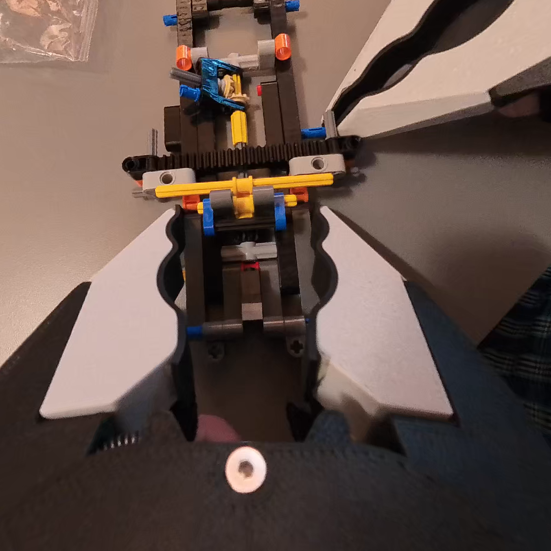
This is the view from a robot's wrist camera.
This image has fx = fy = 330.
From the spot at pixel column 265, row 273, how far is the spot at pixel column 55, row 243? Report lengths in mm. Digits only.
100
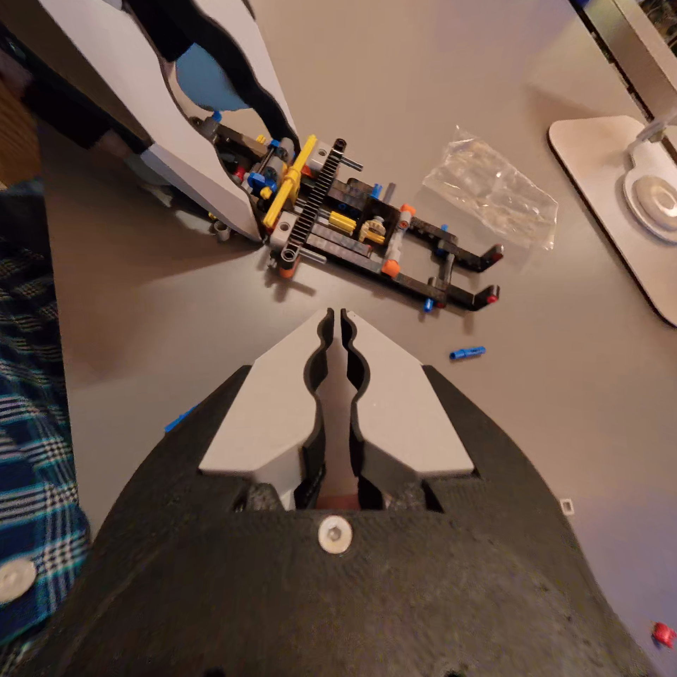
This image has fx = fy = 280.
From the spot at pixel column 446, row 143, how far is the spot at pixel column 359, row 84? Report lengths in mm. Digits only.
85
